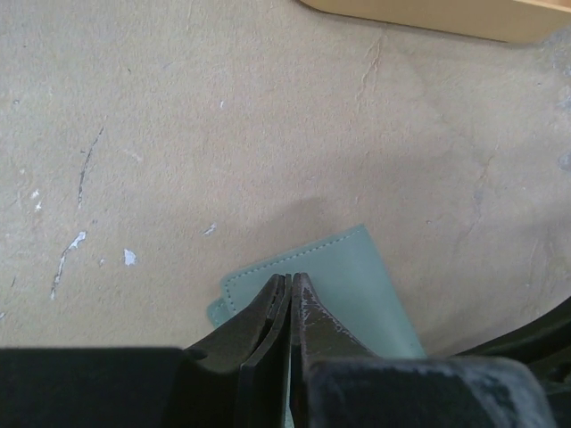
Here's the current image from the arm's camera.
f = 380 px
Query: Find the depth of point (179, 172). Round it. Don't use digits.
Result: eighteen centimetres
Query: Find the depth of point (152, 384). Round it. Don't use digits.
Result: three centimetres
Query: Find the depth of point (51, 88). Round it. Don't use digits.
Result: seventeen centimetres
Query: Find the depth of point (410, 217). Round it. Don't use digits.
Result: twenty-one centimetres
